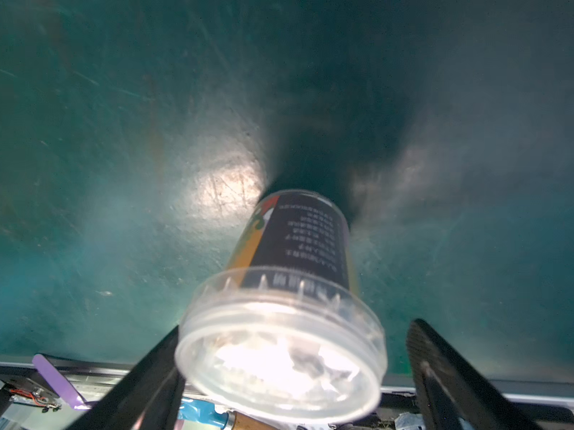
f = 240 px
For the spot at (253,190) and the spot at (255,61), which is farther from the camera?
The spot at (253,190).

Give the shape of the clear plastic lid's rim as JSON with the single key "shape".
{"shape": "round"}

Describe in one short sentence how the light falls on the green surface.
Bright glare spots reflect off the green surface, with a dark shadow between them.

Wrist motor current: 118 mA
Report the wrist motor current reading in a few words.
118 mA

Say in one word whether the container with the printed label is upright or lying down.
Upright

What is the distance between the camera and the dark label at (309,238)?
8.3 cm.

